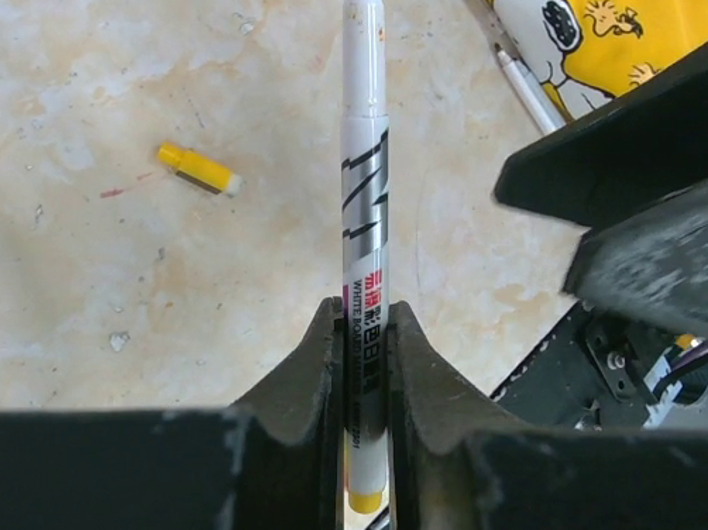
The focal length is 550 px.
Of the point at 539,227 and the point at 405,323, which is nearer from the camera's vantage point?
the point at 405,323

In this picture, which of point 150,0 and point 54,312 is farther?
point 150,0

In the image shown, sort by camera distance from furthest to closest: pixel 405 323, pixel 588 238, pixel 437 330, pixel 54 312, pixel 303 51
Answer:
1. pixel 437 330
2. pixel 303 51
3. pixel 54 312
4. pixel 405 323
5. pixel 588 238

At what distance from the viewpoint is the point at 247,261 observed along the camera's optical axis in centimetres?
28.4

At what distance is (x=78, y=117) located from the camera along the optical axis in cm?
24.8

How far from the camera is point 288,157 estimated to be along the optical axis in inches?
11.67

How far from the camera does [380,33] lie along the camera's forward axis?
10.2 cm

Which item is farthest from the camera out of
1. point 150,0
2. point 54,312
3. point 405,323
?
point 150,0

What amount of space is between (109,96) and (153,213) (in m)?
0.058

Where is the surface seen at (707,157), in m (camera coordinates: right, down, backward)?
(0.088, -0.027, -0.133)

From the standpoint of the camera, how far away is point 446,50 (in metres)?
0.351

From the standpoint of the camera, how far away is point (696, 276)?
0.090 meters

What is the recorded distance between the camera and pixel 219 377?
275 mm

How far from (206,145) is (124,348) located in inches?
4.13

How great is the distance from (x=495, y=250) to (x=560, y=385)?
108mm

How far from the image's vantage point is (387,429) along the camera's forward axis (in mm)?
129

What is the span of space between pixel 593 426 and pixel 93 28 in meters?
0.391

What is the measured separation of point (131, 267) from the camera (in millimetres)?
257

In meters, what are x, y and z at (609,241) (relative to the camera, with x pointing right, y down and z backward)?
(0.043, -0.004, -0.091)

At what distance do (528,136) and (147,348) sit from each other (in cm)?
28.3

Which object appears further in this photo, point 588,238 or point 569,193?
point 569,193

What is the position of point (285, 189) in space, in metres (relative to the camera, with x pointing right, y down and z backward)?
(-0.036, -0.040, -0.295)

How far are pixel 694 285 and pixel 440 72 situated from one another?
0.287m
